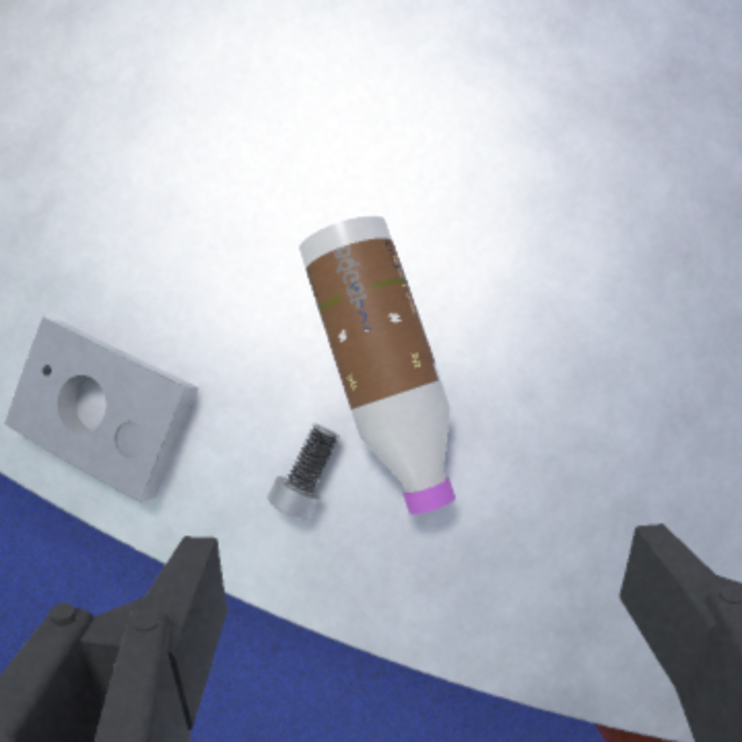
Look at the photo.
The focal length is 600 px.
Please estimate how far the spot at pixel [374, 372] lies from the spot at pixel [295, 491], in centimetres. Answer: 9.1
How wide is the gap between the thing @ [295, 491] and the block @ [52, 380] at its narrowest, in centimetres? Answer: 7.5
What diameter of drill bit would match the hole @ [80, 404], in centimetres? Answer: 4.0
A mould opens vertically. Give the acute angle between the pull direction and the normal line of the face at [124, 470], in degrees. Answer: 0
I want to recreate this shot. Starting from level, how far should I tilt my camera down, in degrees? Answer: 86
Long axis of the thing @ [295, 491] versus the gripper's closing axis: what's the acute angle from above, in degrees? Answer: 63
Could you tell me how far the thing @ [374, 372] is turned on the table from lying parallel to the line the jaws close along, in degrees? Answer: 72
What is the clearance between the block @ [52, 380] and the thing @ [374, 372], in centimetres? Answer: 9.6
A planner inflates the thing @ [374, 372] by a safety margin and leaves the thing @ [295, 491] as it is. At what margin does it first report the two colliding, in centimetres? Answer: 1.5
